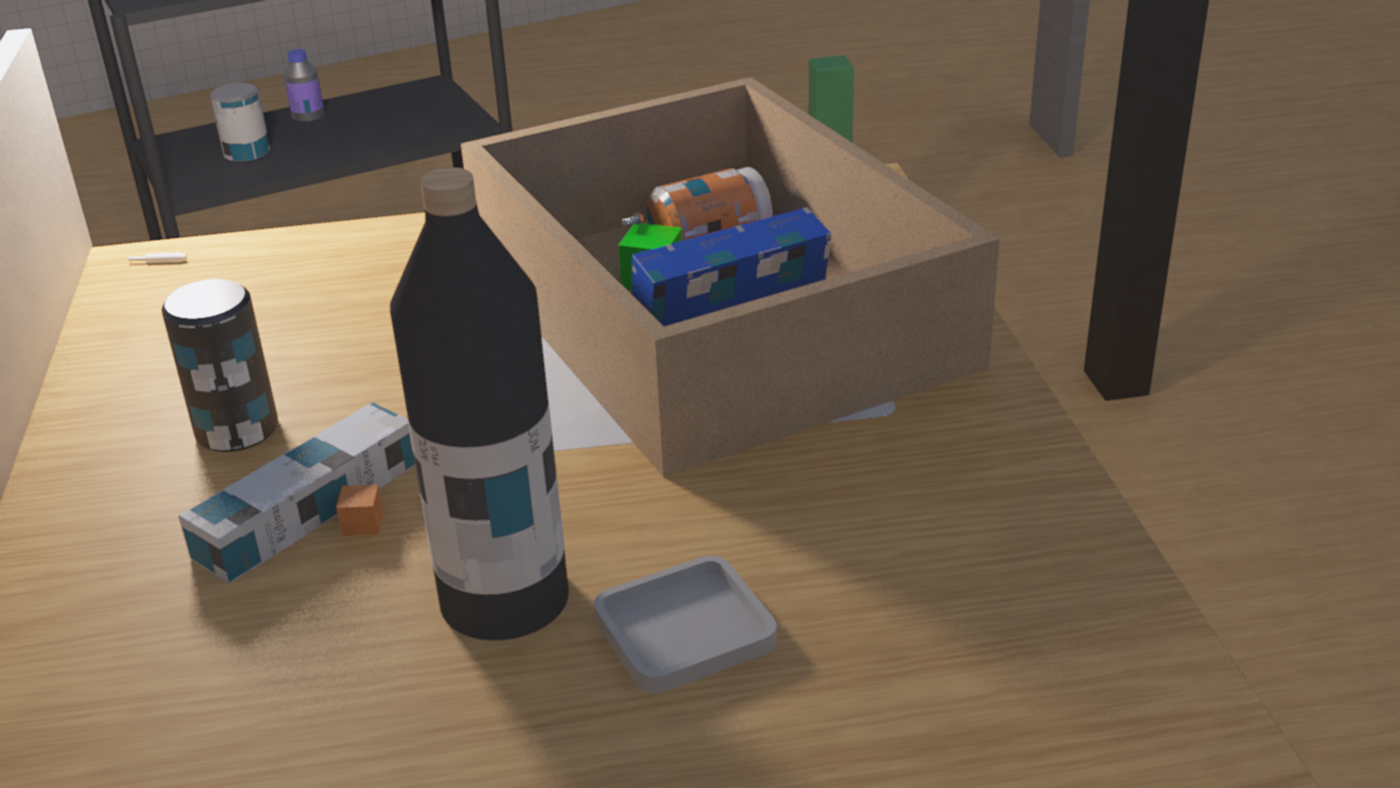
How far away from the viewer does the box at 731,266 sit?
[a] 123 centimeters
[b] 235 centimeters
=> [a] 123 centimeters
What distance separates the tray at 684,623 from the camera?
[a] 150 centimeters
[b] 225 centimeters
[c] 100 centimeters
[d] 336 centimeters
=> [c] 100 centimeters
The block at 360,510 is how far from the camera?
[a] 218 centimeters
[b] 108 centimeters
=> [b] 108 centimeters
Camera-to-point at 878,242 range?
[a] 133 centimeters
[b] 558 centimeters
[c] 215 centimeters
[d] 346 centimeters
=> [a] 133 centimeters
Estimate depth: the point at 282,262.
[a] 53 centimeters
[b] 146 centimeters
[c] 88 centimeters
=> [b] 146 centimeters
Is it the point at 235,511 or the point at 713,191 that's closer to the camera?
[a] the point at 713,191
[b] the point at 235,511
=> [b] the point at 235,511
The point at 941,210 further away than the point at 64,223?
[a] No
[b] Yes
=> [a] No
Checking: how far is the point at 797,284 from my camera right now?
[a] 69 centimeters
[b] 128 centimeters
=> [b] 128 centimeters
